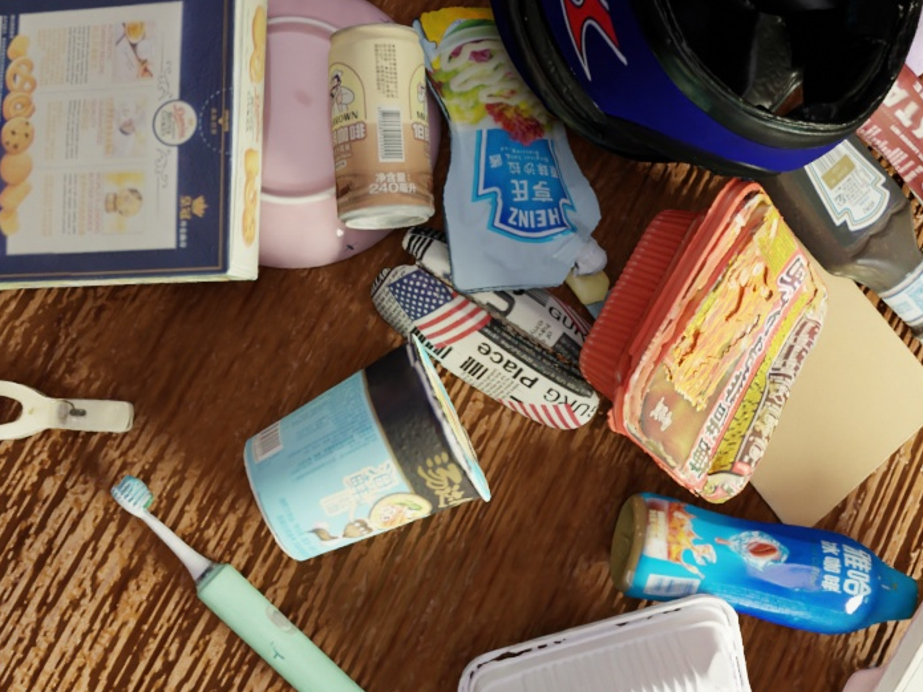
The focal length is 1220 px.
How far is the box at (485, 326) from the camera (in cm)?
77.2
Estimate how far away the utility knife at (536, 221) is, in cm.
80.4
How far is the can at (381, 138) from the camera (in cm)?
73.6
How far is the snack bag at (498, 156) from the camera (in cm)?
77.6
